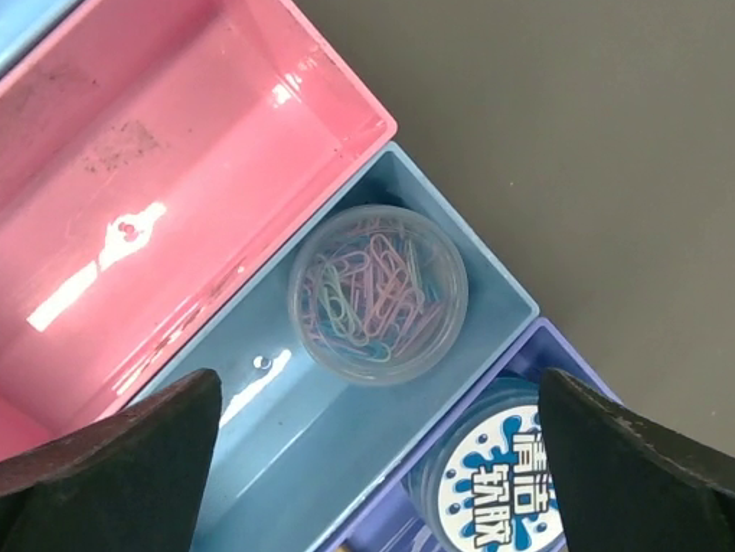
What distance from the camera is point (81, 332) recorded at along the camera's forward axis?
21.4cm

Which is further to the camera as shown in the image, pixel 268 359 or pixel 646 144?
pixel 646 144

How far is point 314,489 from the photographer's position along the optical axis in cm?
19.8

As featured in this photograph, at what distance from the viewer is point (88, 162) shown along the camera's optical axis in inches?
8.13

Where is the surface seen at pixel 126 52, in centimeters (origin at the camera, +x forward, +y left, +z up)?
(17.9, 7.4, 6.8)

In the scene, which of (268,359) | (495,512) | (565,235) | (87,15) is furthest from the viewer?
(565,235)

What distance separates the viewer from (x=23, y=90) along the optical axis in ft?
0.478

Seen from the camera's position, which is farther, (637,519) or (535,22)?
(535,22)

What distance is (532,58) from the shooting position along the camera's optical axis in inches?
9.55

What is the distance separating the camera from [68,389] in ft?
0.706

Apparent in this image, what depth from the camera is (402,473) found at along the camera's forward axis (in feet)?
0.575

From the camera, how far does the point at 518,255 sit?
25.5 cm

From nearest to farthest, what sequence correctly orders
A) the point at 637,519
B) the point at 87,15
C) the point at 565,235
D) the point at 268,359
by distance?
1. the point at 637,519
2. the point at 87,15
3. the point at 268,359
4. the point at 565,235

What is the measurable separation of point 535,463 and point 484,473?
0.019m

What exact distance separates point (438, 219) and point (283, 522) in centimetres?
11.9

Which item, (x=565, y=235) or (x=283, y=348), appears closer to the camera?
(x=283, y=348)

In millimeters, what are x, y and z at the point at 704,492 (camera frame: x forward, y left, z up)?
(71, -45, -29)

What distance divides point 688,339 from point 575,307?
0.237 feet

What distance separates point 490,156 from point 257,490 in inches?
6.80

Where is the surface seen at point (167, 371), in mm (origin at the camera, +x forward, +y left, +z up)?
(156, 55, -26)

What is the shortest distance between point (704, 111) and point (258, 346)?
0.235 metres

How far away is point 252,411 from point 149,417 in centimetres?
13.0

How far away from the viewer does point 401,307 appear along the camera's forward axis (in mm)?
200
